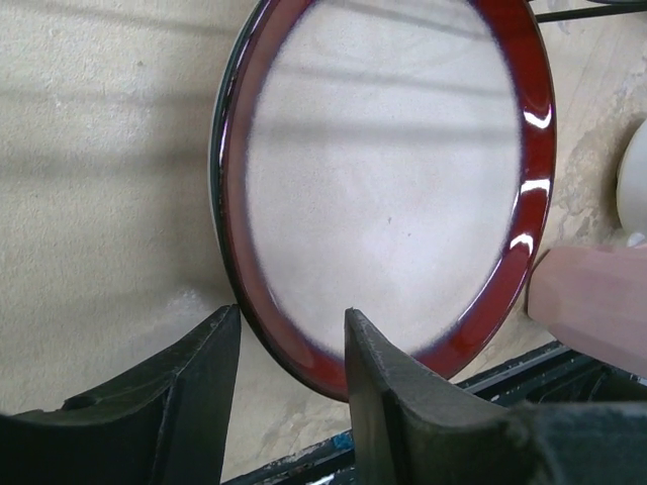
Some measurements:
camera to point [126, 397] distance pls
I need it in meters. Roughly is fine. approximately 0.07 m
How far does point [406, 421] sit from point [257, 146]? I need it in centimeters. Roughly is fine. approximately 12 cm
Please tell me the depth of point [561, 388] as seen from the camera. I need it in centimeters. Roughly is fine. approximately 38 cm
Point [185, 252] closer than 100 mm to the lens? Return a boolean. false
